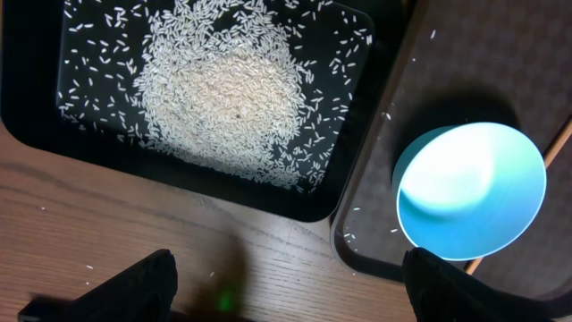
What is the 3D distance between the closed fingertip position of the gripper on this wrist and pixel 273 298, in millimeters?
258

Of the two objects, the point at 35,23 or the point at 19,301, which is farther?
the point at 19,301

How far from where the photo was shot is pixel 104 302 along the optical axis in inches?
2.55

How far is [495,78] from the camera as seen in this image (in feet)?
0.824

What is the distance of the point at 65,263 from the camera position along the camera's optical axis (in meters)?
0.307

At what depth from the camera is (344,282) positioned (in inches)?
12.54

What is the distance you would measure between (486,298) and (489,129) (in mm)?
214

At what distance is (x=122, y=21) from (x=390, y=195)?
0.281 m

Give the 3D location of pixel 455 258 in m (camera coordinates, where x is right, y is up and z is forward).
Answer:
(0.145, -0.084, 0.249)

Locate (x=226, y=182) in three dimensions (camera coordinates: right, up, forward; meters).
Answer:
(-0.057, -0.020, 0.270)

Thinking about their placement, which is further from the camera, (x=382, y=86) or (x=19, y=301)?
(x=19, y=301)

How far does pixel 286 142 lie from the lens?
266 mm

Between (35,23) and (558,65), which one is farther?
(558,65)

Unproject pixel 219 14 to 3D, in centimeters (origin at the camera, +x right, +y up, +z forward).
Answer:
(-5.6, 11.9, 23.5)

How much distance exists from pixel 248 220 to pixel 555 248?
32.3 cm

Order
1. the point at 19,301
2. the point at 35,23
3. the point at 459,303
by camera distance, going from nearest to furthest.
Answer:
the point at 459,303
the point at 35,23
the point at 19,301

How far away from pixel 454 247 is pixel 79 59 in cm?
36.7

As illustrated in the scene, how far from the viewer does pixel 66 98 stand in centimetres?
25.3

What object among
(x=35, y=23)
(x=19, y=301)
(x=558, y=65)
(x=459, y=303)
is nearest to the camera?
(x=459, y=303)

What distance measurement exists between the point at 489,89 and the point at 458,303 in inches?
10.06

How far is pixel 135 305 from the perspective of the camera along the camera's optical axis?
2.98 inches

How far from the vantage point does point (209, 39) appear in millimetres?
240

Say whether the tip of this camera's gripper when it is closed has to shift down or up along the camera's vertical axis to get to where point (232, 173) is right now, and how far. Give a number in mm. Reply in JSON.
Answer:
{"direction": "up", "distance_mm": 23}

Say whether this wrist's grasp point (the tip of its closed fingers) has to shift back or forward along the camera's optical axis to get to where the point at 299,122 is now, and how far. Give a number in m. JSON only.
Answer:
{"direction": "forward", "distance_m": 0.166}

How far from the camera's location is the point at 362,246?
300 mm

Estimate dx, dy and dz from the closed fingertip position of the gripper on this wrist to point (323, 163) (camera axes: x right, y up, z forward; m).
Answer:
(0.034, 0.032, 0.177)

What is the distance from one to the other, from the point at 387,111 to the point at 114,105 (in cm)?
24.2
